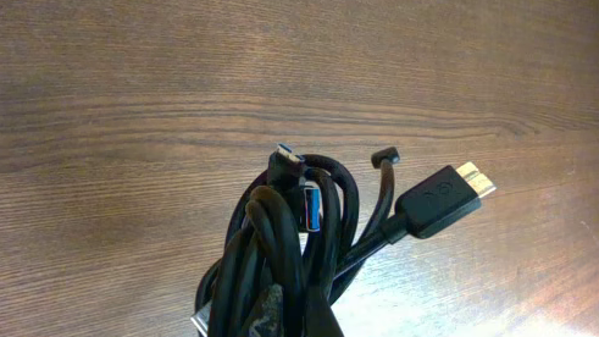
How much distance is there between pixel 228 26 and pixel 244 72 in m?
0.034

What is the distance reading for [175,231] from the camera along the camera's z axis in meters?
0.266

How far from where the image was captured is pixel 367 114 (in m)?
0.356

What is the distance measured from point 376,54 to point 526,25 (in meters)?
0.273

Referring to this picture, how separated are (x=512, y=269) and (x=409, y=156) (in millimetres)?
245

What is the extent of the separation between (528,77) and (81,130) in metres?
0.516

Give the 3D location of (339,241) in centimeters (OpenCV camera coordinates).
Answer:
(1.2, 2.2, 12.2)

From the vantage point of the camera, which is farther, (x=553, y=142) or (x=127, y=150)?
(x=553, y=142)

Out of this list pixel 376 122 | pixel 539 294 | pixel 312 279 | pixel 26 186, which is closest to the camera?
pixel 312 279

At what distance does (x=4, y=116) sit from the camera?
212mm

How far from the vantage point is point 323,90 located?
0.329 metres

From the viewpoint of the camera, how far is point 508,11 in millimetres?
475

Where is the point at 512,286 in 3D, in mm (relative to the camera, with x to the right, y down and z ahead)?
(274, 151, 504)

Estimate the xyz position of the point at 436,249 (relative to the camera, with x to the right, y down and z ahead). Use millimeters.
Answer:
(144, 85, 416)

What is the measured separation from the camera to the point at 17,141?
0.216 m

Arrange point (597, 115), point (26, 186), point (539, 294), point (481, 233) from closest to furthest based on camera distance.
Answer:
1. point (26, 186)
2. point (481, 233)
3. point (539, 294)
4. point (597, 115)

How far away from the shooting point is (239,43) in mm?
286

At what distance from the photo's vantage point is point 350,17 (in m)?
0.341

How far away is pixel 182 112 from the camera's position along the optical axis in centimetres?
26.5

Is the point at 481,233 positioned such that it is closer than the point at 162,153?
No

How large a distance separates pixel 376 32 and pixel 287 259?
12.14 inches

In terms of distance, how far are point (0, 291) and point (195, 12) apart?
203 mm

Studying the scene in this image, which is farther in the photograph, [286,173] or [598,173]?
[598,173]
